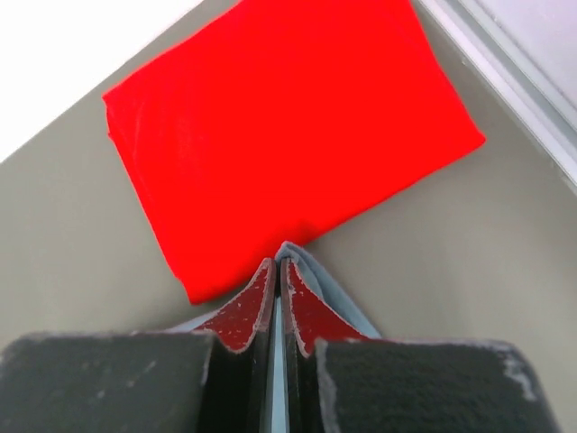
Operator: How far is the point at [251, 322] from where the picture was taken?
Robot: Roughly 0.084 m.
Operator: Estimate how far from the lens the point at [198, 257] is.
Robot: Roughly 0.276 m.
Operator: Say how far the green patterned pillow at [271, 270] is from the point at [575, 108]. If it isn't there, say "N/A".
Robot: N/A
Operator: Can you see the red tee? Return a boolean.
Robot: True
